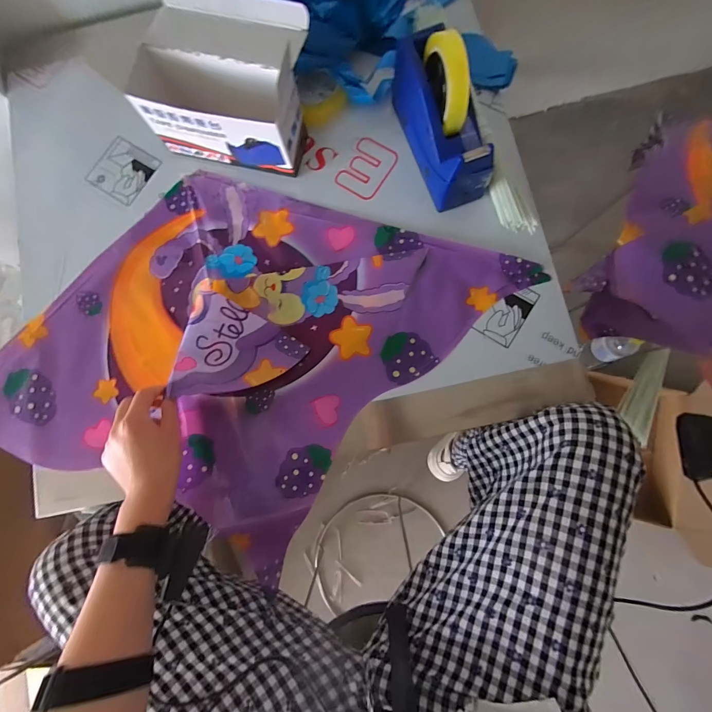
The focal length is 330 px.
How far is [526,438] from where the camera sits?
0.425 m

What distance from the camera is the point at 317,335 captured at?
475 mm

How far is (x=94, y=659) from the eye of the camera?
0.860 feet

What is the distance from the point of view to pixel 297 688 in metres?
0.356

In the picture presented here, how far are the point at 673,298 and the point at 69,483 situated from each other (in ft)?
3.058

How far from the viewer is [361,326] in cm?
47.4

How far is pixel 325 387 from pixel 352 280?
0.161m

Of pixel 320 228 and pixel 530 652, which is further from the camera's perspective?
pixel 320 228

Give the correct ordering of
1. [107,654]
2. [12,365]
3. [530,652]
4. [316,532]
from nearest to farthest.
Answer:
[107,654] < [530,652] < [12,365] < [316,532]

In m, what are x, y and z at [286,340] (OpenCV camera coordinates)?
(-0.099, -0.022, 0.470)

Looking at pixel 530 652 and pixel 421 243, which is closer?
pixel 530 652

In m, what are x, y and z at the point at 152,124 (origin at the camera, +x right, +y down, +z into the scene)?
(-0.291, -0.331, 0.471)

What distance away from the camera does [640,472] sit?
1.131ft

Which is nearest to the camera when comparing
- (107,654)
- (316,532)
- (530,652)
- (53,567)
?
(107,654)

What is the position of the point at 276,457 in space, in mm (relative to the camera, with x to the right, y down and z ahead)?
(-110, 140, 458)

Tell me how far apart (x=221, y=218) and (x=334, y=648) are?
589mm

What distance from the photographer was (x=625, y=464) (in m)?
0.345

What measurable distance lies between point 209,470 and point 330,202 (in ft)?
1.539

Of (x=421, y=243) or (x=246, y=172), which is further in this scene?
(x=246, y=172)

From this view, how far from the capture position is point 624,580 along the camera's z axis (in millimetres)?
871

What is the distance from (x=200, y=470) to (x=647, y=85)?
5.286 ft

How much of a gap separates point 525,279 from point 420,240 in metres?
0.159

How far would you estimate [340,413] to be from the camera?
0.461m
